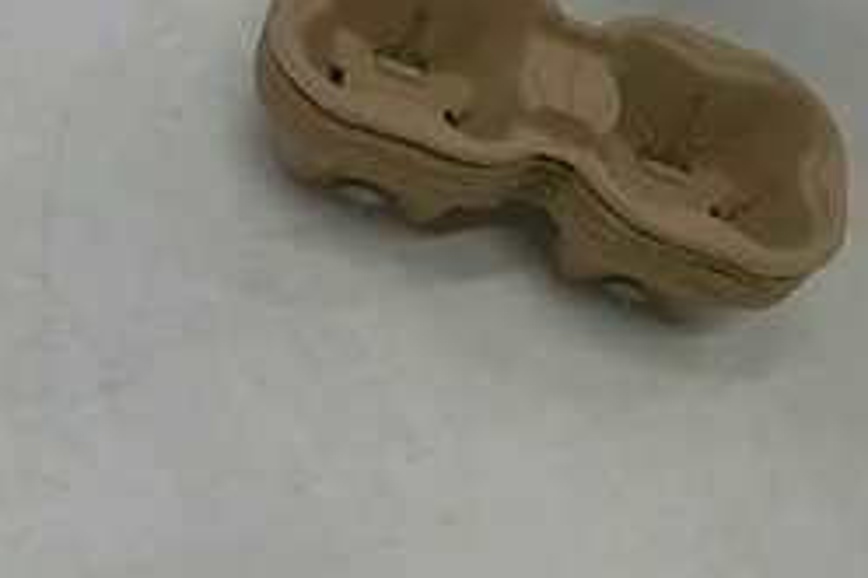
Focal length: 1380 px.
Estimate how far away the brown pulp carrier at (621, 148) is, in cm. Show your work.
Actual size ≈ 21.4 cm
Opposite edges: (267, 16), (844, 232)
Apparent size = √((844 − 267)² + (232 − 16)²) = 616 px
Distance = focal length × actual size ÷ apparent size = 1380 × 21.4 ÷ 616 = 47.9 cm
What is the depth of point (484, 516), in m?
0.46
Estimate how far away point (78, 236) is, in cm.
47.1
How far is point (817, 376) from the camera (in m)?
0.54
